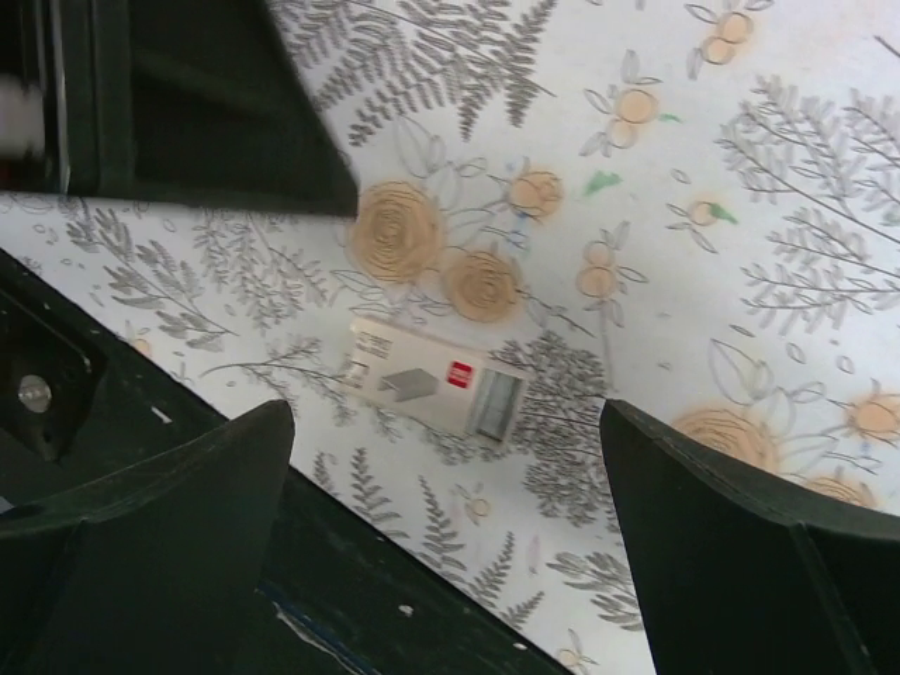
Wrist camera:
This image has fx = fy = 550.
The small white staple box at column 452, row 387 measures 3.5 centimetres across.
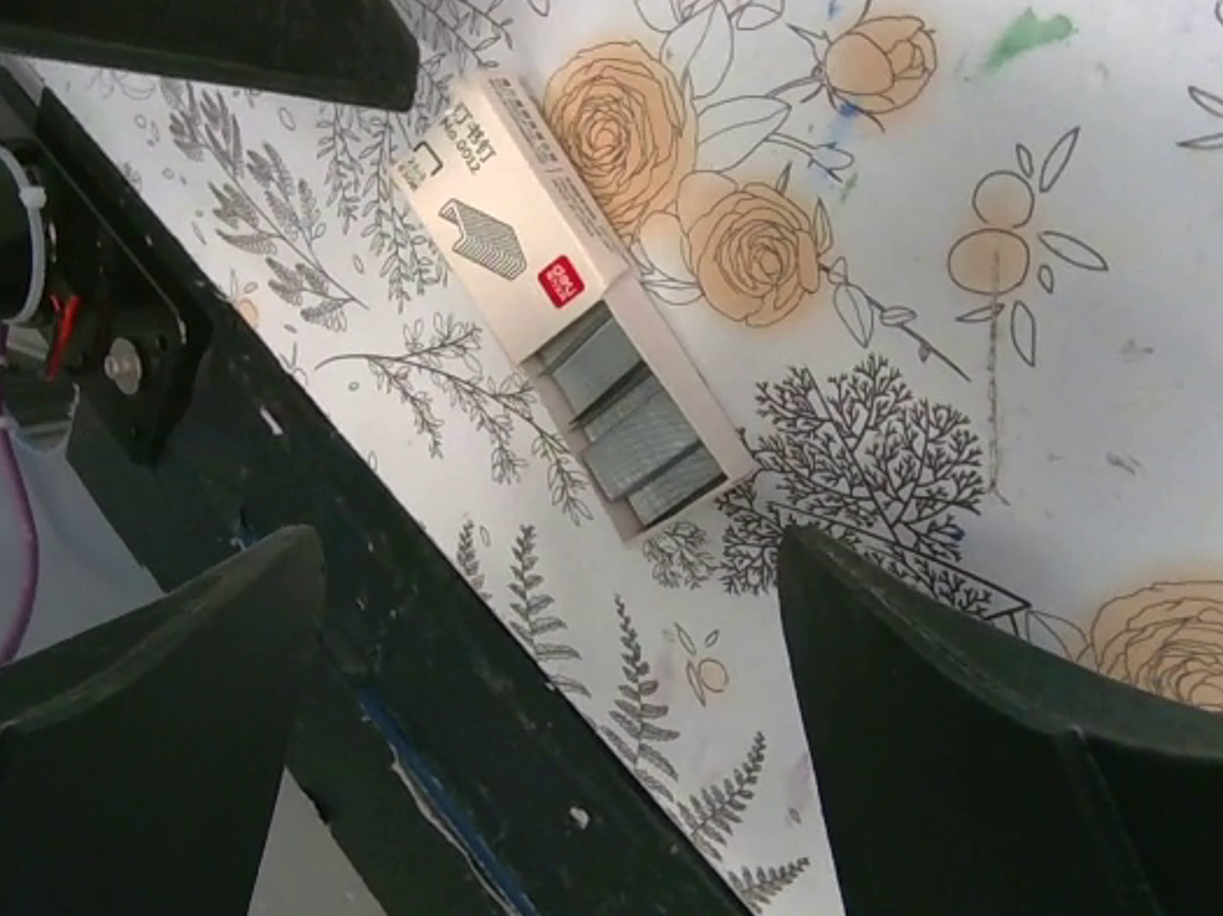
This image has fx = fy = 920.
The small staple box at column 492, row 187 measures 3.1 centimetres across.
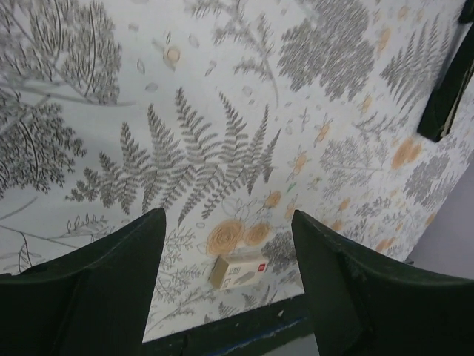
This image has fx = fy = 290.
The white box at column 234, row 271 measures 3.1 centimetres across.
